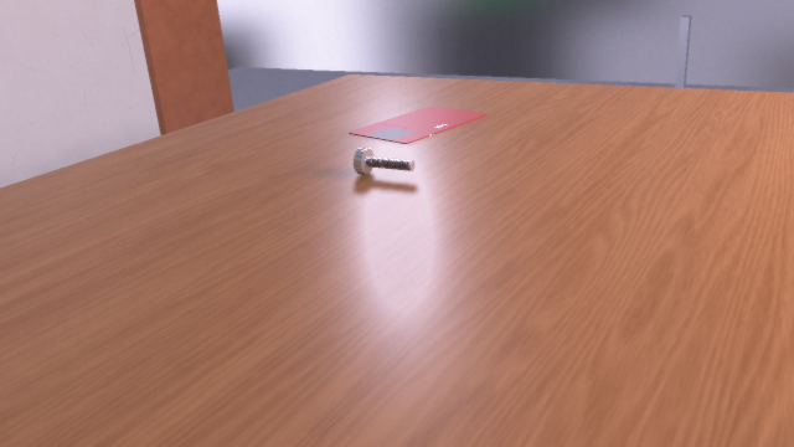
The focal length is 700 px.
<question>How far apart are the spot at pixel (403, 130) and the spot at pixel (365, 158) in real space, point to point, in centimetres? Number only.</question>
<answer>9.0</answer>
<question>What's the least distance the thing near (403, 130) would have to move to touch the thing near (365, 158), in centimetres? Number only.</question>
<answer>5.3</answer>
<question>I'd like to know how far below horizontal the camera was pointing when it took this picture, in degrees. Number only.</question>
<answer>22</answer>
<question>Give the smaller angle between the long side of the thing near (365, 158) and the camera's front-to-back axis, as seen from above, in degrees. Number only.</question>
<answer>60</answer>
